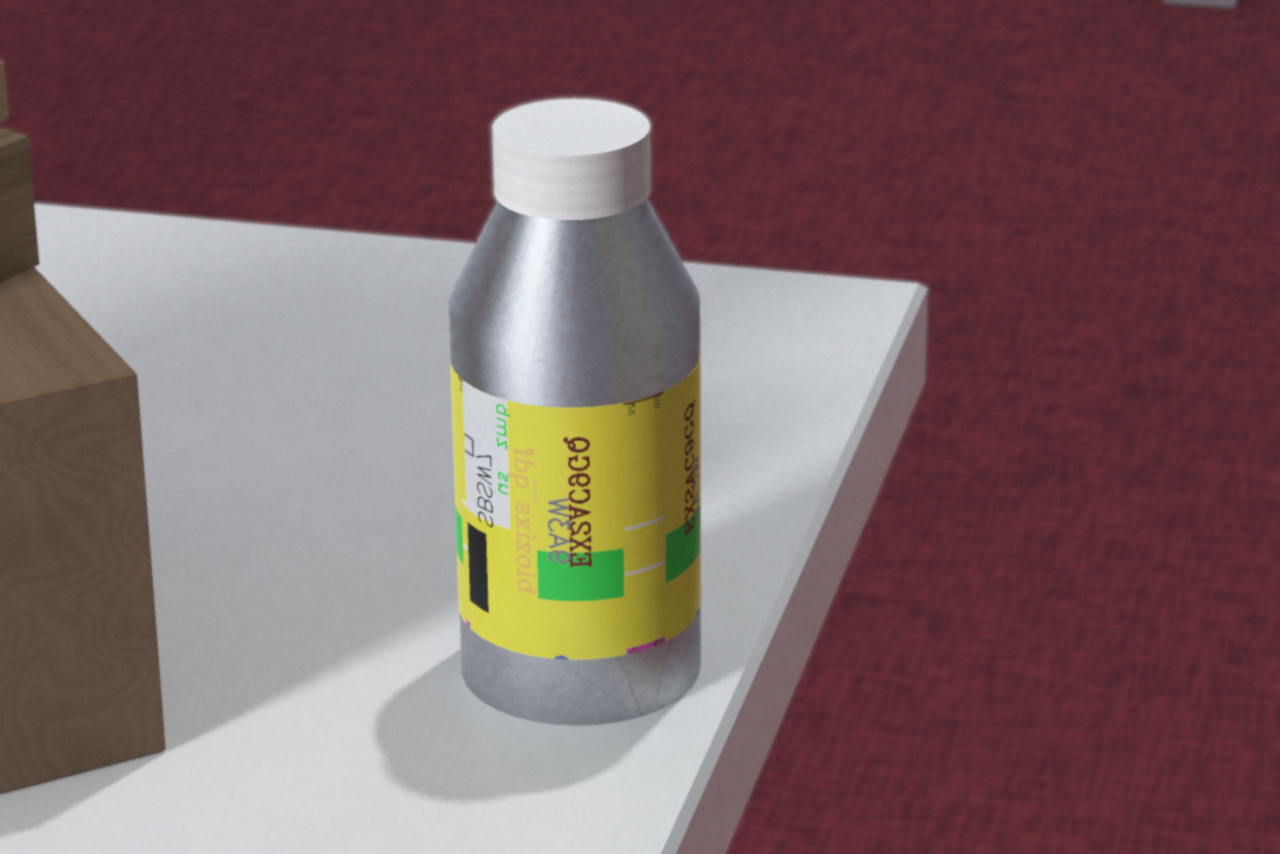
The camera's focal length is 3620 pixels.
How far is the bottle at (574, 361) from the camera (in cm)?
71.1
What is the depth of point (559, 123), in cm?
68.9
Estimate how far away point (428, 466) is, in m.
0.821
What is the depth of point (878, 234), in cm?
292.5
